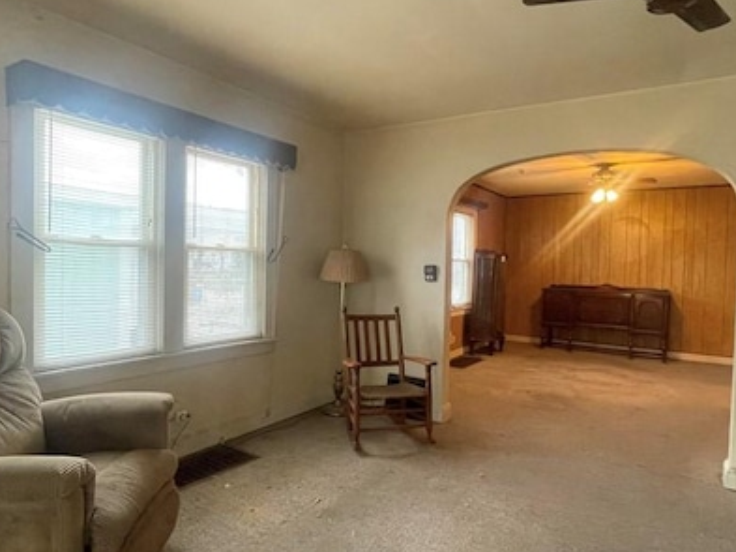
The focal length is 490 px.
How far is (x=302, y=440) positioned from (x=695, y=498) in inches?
96.9

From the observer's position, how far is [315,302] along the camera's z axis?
422 centimetres

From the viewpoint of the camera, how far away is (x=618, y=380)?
18.5ft

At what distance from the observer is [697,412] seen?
4.46m

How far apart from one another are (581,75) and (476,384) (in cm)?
339

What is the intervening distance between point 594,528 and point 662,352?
5351 millimetres

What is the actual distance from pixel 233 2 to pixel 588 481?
3290 millimetres

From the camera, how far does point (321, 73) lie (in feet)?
10.3

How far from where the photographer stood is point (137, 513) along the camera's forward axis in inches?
66.0

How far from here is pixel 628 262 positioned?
291 inches

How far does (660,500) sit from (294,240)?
9.81 feet

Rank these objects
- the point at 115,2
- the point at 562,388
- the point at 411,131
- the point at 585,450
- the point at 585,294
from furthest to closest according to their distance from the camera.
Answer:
the point at 585,294 → the point at 562,388 → the point at 411,131 → the point at 585,450 → the point at 115,2

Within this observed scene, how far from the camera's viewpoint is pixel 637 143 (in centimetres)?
332

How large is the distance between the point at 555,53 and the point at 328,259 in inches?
84.7

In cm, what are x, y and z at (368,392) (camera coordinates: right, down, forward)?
(0, 84, 354)

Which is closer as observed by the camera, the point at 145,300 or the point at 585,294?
the point at 145,300

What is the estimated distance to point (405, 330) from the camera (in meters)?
4.24

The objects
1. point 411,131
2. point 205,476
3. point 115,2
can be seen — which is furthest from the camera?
point 411,131

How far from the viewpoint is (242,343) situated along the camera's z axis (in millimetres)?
3541

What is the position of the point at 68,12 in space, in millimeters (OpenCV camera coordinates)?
(-1490, -1310, 2429)

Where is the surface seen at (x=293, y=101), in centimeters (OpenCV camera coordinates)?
(-57, -131, 369)

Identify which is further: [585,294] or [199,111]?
[585,294]

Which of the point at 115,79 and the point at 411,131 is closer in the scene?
the point at 115,79
